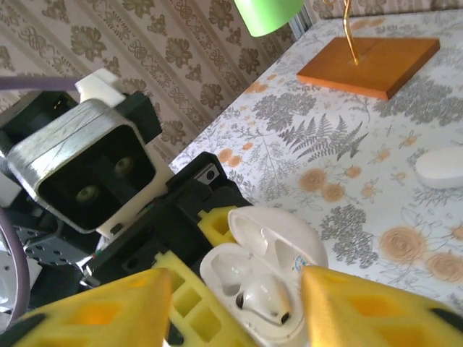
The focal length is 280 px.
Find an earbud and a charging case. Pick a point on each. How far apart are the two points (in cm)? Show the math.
Earbud: at (265, 298), depth ≈ 9.6 cm
Charging case: at (278, 243), depth ≈ 9.9 cm
Gap across the image ≈ 1.9 cm
Depth gap = 9.9 - 9.6 = 0.3 cm
Distance = √(gap across the image² + depth gap²) = √(1.9² + 0.3²) = 1.9 cm
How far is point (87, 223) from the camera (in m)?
0.12
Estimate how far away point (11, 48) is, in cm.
53.2
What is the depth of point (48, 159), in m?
0.09
